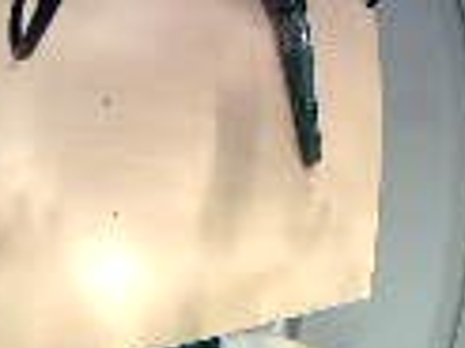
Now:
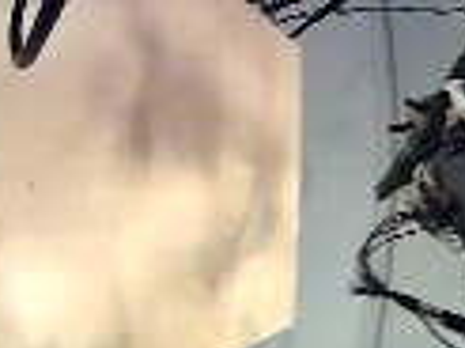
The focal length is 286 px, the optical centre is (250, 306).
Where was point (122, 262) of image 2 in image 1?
[200, 191]
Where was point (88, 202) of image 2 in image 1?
[170, 124]
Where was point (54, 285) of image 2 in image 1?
[127, 200]
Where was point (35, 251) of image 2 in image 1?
[111, 163]
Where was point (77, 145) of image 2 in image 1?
[162, 69]
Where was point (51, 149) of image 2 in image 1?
[135, 69]
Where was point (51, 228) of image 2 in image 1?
[129, 143]
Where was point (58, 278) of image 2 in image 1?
[132, 193]
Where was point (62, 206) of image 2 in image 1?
[143, 123]
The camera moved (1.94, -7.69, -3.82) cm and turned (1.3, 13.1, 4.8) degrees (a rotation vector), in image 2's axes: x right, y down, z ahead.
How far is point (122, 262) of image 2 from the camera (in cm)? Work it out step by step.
Same point in image 1: (200, 191)
Lens distortion: too large to triangulate
Depth by eye ≈ 38.5 cm
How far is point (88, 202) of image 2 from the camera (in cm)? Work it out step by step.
Same point in image 1: (170, 124)
Lens distortion: too large to triangulate
Depth by eye ≈ 32.6 cm
